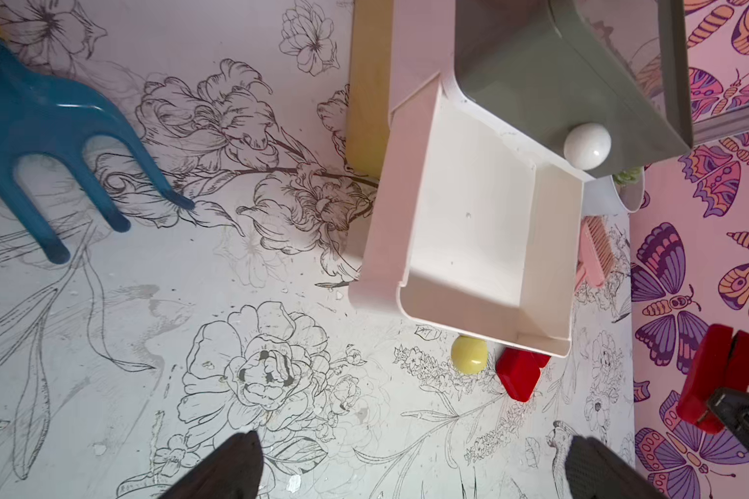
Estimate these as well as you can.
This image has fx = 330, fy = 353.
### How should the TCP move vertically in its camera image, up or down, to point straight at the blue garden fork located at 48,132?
up

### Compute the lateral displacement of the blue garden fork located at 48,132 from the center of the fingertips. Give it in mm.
left: 211

